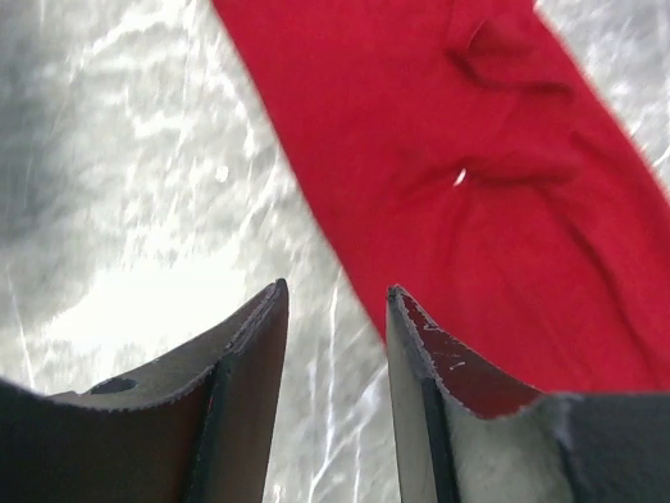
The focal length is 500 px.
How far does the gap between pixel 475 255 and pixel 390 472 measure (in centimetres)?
15.8

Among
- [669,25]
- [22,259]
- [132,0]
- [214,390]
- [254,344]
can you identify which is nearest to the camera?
[214,390]

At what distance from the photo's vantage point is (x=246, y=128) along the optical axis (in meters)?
0.351

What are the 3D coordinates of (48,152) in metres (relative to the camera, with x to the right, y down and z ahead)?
(-0.185, -0.064, 0.327)

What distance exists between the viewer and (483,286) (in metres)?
0.353

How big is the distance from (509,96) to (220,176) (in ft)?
0.743

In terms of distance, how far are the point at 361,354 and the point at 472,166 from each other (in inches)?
6.14

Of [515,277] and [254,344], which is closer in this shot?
[254,344]

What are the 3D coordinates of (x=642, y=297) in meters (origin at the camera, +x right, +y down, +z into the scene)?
(0.233, 0.035, 0.369)

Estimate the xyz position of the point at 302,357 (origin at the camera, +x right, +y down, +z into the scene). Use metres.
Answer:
(-0.021, 0.070, 0.335)

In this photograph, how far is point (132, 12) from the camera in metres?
0.349

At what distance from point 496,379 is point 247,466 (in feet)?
0.177

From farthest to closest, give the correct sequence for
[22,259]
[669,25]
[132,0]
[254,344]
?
[669,25] → [132,0] → [22,259] → [254,344]

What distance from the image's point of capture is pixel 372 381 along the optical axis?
34.0cm

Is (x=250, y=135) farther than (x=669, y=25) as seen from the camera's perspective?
No

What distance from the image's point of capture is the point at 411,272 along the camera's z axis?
0.343 m

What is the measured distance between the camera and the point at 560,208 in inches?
14.55

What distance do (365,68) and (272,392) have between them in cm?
29.1

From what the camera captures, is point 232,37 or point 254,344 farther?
point 232,37

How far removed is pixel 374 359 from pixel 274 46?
22.9 centimetres

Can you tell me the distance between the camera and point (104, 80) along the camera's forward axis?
340mm

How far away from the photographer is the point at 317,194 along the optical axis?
0.343m

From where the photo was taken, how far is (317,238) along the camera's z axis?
0.348 metres
